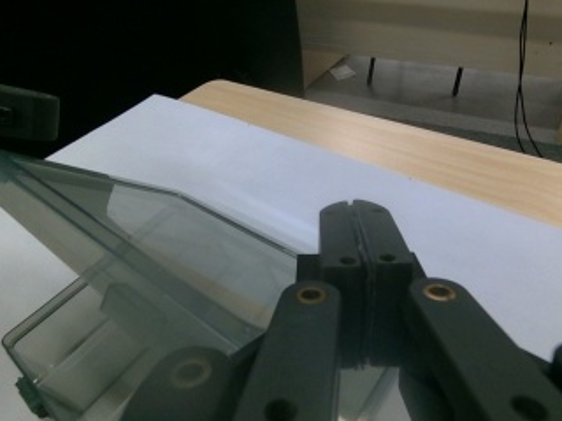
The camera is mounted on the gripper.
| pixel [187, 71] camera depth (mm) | 962 |
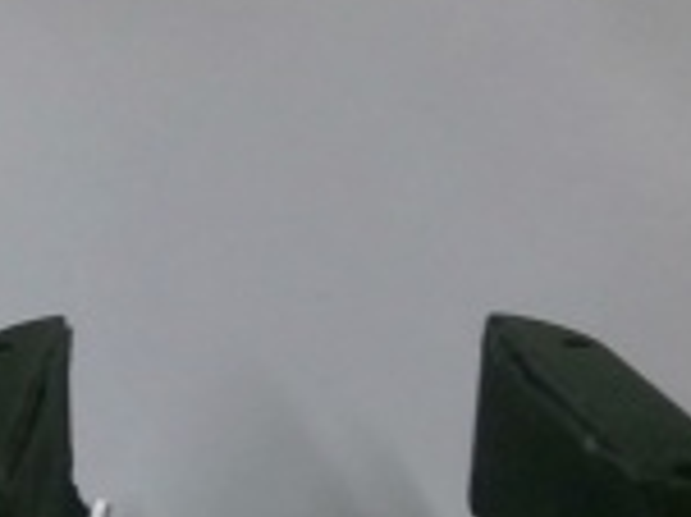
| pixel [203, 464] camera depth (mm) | 134 |
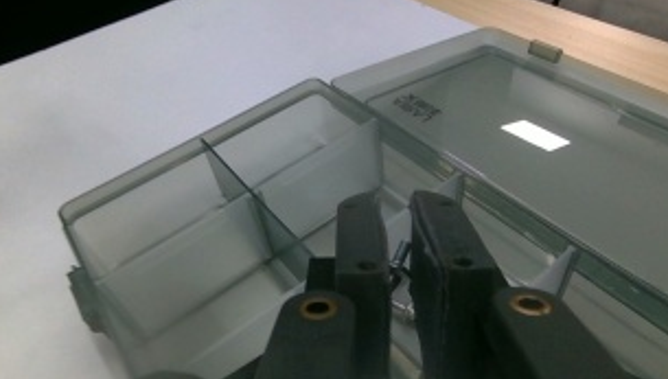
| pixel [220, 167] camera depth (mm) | 207 |
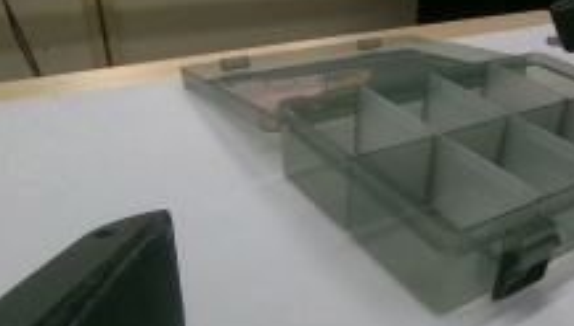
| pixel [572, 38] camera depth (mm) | 264 |
